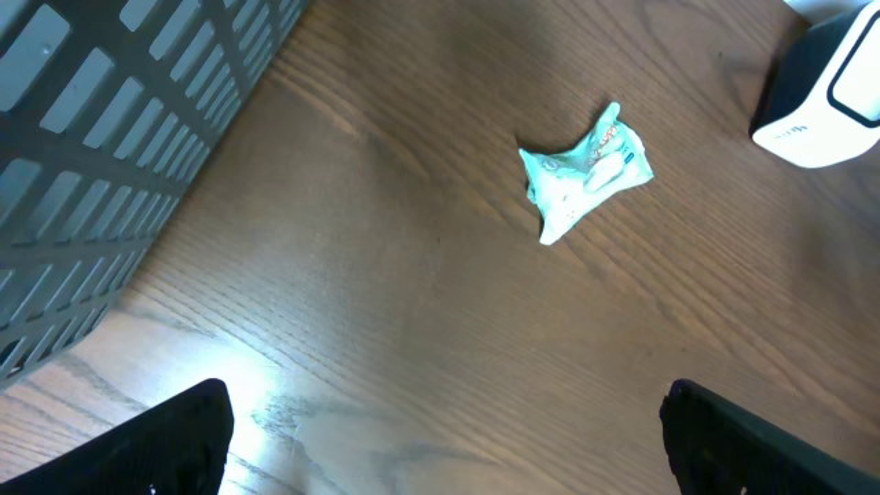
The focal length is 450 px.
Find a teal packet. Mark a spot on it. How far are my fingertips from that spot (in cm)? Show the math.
Where the fingertips would meet: at (438, 406), depth: about 9.5 cm
Teal packet: at (575, 178), depth: about 36.1 cm
Forward = object depth - fingertip depth = 36.1 - 9.5 = 26.6 cm
Right of the fingertips: about 10.8 cm
Down from the fingertips: about -9.1 cm
Straight-line distance = sqrt(forward^2 + right^2 + down^2) = sqrt(26.6^2 + 10.8^2 + (-9.1)^2) = 30.1 cm
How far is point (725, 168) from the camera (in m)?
0.43
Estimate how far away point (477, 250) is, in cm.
37.5
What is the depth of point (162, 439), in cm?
7.7
